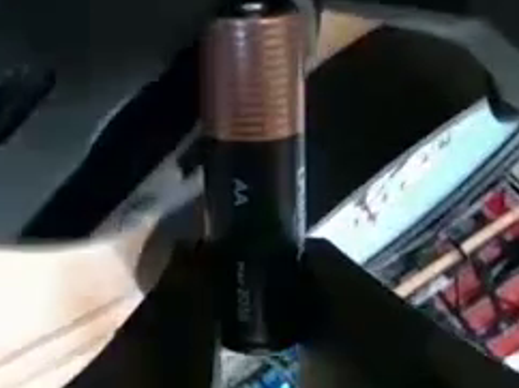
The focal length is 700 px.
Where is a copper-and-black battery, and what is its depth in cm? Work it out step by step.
Position in the image: (258, 39)
Endpoints: (203, 168), (302, 172)
Apparent size = sqrt((302 - 203)^2 + (172 - 168)^2) = 99 px
True size: about 1.3 cm
Depth = focal length * true size / apparent size = 700 * 1.3 / 99 = 9.2 cm
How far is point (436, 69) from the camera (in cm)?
22.6
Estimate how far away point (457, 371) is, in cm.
6.5
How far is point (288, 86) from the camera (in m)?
0.091
